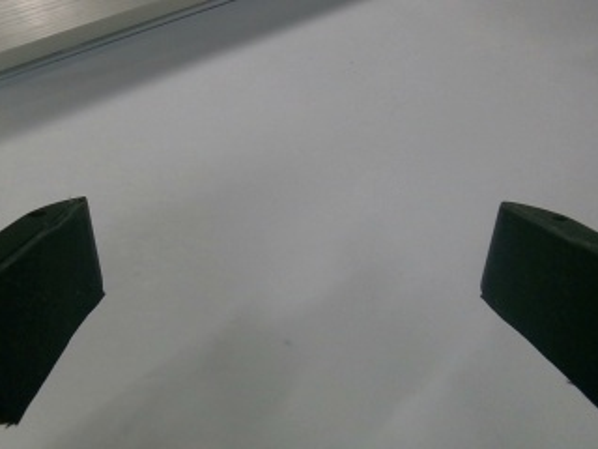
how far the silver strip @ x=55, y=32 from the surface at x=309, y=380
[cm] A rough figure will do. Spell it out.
twenty-one centimetres

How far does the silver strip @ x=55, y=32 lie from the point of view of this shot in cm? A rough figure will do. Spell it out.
twenty centimetres

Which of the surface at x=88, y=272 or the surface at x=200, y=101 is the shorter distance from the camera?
the surface at x=88, y=272

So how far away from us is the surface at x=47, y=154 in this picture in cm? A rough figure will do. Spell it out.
seventeen centimetres

